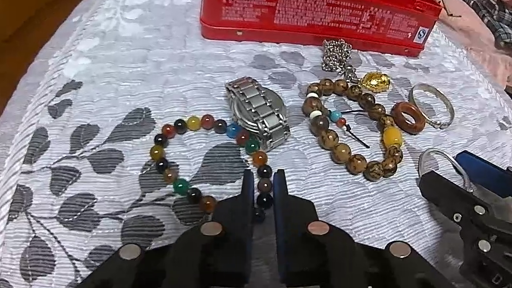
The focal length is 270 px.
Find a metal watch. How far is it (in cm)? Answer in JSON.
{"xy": [259, 108], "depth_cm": 14.4}
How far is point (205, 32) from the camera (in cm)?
21.4
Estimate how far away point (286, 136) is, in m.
0.149
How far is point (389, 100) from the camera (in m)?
0.199
